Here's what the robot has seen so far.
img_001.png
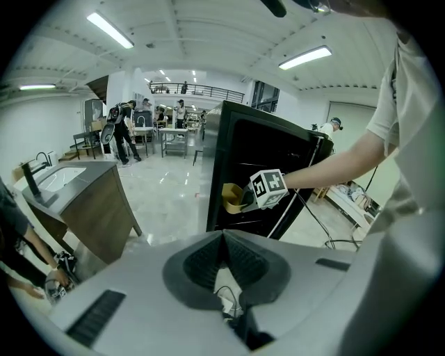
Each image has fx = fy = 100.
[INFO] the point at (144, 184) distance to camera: 1.57 m.
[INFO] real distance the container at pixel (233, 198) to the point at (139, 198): 1.50 m.
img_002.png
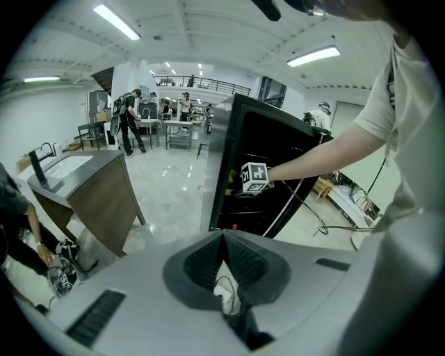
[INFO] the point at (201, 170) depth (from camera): 2.11 m.
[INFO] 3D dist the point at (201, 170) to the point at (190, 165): 0.30 m.
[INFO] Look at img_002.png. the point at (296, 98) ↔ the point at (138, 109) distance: 5.27 m.
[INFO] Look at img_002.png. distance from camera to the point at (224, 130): 0.28 m.
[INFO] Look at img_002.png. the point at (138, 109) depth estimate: 2.32 m.
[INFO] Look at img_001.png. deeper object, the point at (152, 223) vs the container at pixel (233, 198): The point at (152, 223).
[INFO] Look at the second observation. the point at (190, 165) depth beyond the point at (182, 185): 0.62 m.
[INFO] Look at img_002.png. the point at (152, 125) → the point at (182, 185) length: 2.32 m.
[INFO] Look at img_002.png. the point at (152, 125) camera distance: 2.49 m.
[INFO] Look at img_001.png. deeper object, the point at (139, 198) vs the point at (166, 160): The point at (166, 160).
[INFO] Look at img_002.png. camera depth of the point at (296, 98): 2.75 m.
